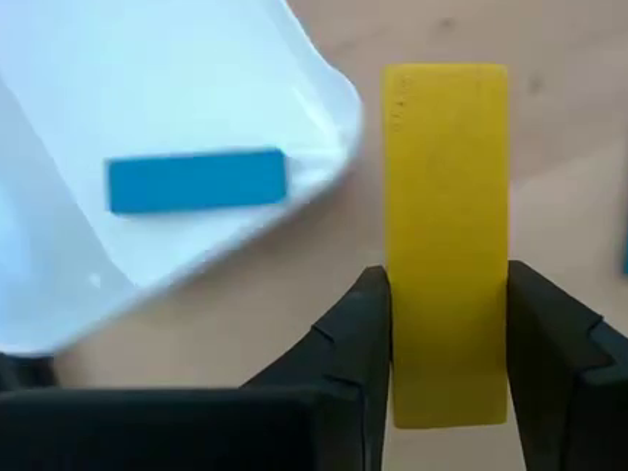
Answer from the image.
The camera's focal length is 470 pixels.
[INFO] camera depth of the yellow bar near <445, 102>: 9.2cm.
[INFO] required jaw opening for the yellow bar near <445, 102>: 2.4cm.
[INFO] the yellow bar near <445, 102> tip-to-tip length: 7.3cm.
